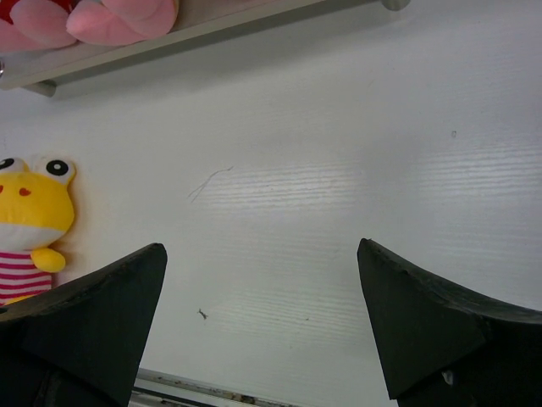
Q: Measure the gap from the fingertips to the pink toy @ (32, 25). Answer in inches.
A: 12.5
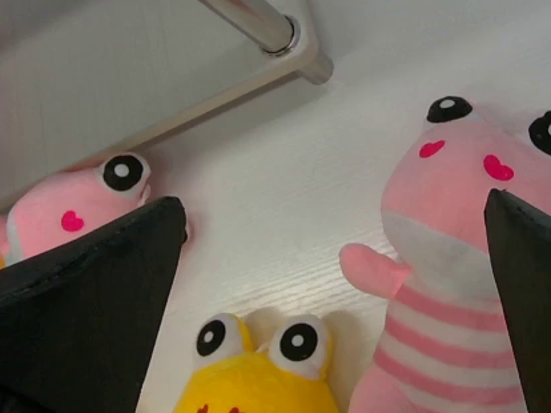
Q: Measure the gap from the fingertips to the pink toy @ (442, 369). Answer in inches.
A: 6.3
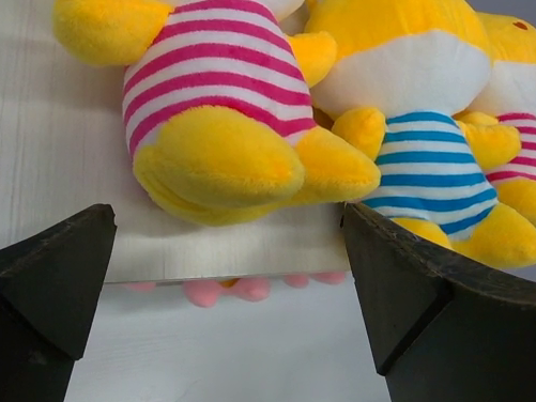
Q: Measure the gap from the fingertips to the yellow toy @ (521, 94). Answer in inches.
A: 10.1
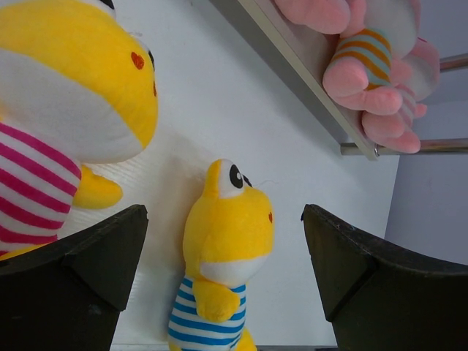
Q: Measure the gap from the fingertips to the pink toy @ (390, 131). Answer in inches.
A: 13.5
